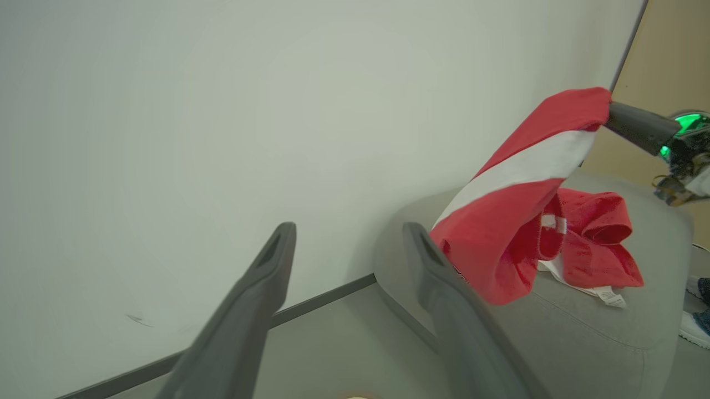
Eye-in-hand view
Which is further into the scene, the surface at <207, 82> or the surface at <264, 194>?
surface at <264, 194>
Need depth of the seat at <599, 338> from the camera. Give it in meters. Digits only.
0.382
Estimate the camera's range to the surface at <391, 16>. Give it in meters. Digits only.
0.547
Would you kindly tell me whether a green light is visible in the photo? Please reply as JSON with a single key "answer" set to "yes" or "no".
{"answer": "yes"}
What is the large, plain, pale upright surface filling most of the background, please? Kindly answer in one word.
Wall
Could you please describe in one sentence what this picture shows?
A wrist or gripper camera looks past two dark gripper fingers at a pale wall and a grey padded piece of furniture, where another gripper at the right holds up part of some red and white fabric.
